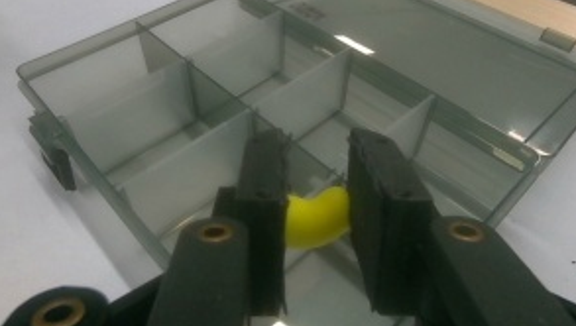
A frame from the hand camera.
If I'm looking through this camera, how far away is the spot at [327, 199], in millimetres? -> 96 mm
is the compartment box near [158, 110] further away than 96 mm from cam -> yes
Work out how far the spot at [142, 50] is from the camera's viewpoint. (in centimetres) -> 24 cm
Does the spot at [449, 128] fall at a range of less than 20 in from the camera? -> yes
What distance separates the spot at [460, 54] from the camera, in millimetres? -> 272 mm
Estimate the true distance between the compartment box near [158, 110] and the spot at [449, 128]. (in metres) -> 0.14 m
